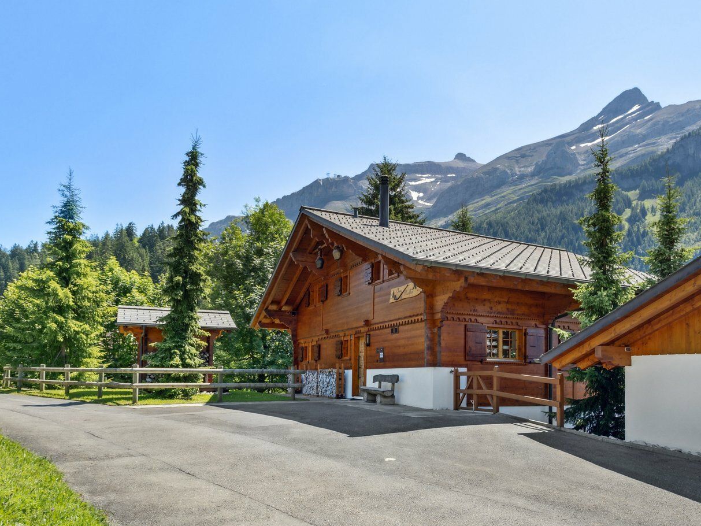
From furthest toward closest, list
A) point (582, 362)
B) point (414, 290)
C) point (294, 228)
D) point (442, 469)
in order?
point (294, 228) > point (414, 290) > point (582, 362) > point (442, 469)

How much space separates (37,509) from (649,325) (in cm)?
926

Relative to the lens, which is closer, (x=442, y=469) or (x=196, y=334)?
(x=442, y=469)

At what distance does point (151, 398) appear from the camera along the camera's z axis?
2148 centimetres

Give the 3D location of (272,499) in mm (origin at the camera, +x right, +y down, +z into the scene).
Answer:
(-861, 2648, 6622)

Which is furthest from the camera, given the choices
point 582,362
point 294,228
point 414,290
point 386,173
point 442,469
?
point 386,173

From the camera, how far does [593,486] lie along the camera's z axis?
707cm

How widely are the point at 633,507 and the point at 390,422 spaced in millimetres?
6818

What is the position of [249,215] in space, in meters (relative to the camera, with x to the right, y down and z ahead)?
(-7.95, -3.72, 49.07)

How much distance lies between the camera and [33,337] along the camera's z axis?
3417 centimetres

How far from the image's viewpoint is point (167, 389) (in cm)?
2169

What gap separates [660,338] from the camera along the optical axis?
985 centimetres

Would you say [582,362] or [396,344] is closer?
[582,362]

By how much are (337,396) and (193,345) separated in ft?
22.3

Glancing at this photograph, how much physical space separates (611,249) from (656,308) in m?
4.49

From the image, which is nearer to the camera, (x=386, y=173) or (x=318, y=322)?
(x=318, y=322)

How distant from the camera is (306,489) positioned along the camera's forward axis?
23.0 ft

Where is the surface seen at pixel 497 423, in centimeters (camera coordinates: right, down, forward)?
(308, 337, 1209)

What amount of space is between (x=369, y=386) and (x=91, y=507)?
501 inches

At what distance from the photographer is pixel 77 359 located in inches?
1379

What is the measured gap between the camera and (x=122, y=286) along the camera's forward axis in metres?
47.7

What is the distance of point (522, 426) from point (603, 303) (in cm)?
359

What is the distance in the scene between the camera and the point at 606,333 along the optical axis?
1020 cm
